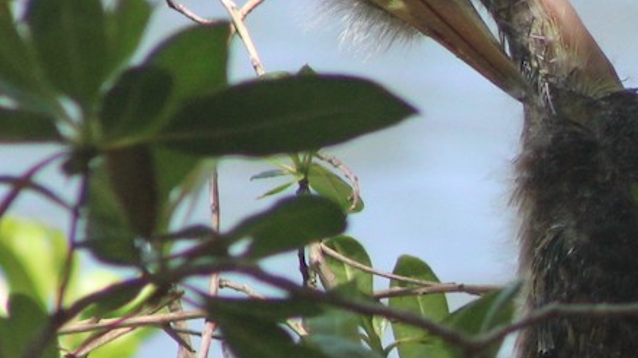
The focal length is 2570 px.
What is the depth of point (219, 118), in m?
0.795
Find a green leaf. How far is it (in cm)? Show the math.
Position in the image: (283, 116)
Edges: (167, 129), (406, 102)
Size in pixels = sqrt((406 - 167)^2 + (129 - 102)^2) = 241 px
Actual size ≈ 7.5 cm
Distance from the camera = focal length * actual size / size in pixels = 2570 * 7.5 / 241 = 80.0 cm
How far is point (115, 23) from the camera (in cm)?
78.1
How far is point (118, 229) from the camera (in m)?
0.806
